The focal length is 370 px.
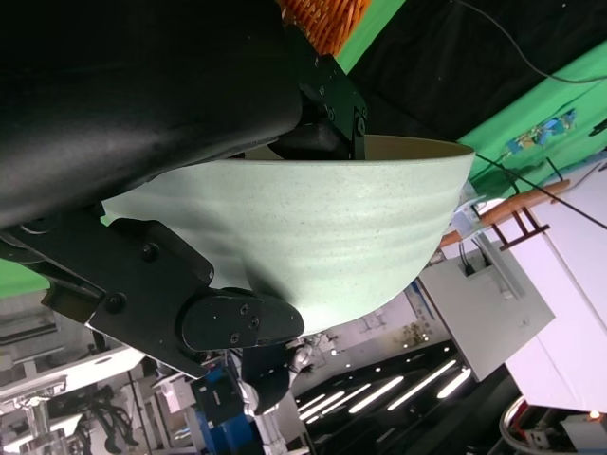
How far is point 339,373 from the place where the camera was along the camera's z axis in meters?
5.53

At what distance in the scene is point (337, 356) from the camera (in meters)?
5.65

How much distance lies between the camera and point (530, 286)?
1.26 metres

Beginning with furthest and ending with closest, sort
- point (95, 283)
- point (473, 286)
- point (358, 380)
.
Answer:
point (358, 380), point (473, 286), point (95, 283)

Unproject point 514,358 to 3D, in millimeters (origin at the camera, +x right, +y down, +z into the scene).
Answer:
(1046, 668, 1884)

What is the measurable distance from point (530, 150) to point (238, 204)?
879mm

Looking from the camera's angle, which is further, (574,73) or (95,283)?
(574,73)

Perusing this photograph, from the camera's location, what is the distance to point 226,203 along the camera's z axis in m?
0.09

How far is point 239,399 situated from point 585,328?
8.119ft

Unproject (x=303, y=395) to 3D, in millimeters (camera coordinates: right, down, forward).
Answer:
(-87, 2437, 5392)

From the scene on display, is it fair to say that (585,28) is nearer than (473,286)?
Yes

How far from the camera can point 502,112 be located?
2.000ft

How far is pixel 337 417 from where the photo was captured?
526.9cm

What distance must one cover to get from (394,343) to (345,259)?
238.50 inches

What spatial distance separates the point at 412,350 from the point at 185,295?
19.904ft

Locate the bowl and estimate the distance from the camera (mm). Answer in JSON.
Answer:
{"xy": [331, 236], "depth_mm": 95}

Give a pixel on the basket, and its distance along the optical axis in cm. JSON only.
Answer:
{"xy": [323, 14], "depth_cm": 26.1}

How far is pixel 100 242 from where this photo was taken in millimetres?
64

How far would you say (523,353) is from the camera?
1840 mm
